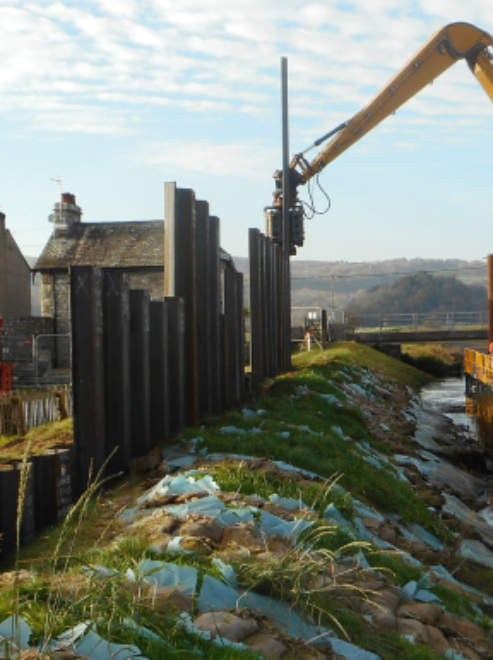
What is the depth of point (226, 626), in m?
5.23
